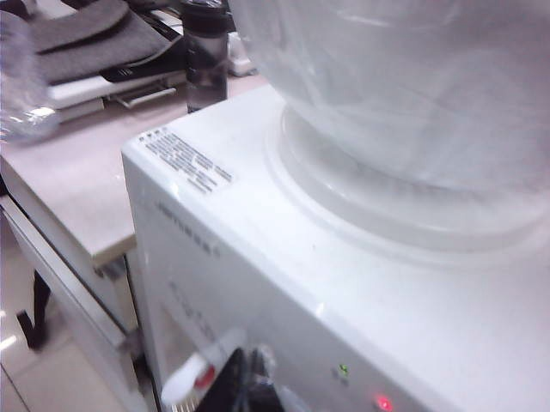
Query: The spot at pixel (11, 262) and the spot at pixel (357, 184): which is further from the camera?
Result: The spot at pixel (11, 262)
Query: In this picture, how far from the camera is the spot at pixel (227, 28), in millimetres?
Result: 618 millimetres
Query: The spot at pixel (298, 56) and the spot at pixel (227, 28): distance, in millimetres?
Result: 504 millimetres
Query: Where along the depth axis is the spot at pixel (269, 356), counting from the camera, in millimetres?
Result: 245 millimetres
Query: For this image, determine the depth of the spot at pixel (298, 56). Give it in millimetres.
Result: 171 millimetres
Query: What's the spatial distance between the spot at pixel (203, 154) and the spot at pixel (357, 184), in millimetres?
Result: 112 millimetres
Query: Could you estimate how far the spot at pixel (203, 154) is from the camera, in millimetres?
Result: 278 millimetres
